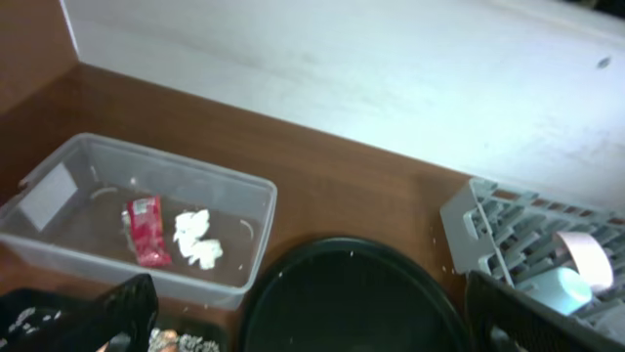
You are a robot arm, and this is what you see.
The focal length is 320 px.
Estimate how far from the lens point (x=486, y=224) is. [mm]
552 mm

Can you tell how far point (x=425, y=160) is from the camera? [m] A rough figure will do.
0.81 m

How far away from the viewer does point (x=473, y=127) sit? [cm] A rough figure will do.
72 cm

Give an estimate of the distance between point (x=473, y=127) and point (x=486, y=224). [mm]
263 mm

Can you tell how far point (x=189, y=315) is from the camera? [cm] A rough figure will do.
44 cm

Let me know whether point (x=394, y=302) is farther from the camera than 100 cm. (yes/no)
no

